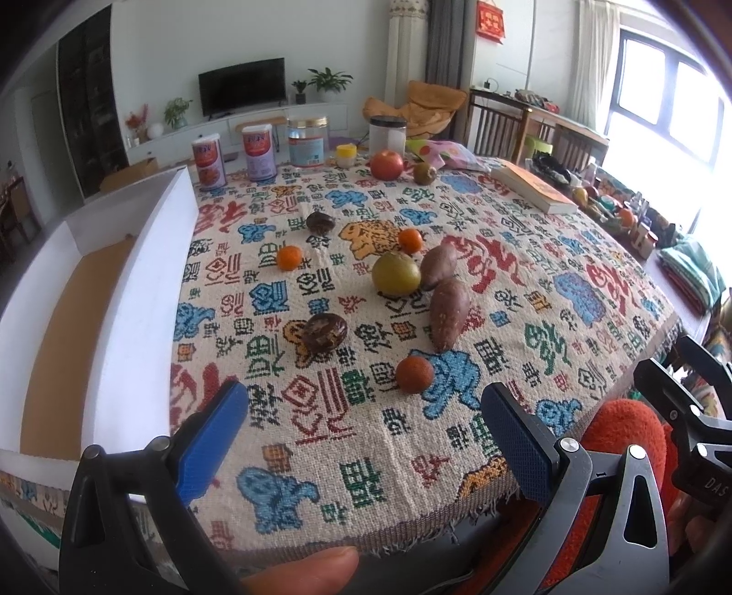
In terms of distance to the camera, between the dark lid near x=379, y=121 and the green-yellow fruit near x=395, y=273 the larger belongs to the dark lid.
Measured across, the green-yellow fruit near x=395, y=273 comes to 5.1cm.
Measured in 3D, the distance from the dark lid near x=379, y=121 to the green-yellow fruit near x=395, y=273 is 44.1cm.
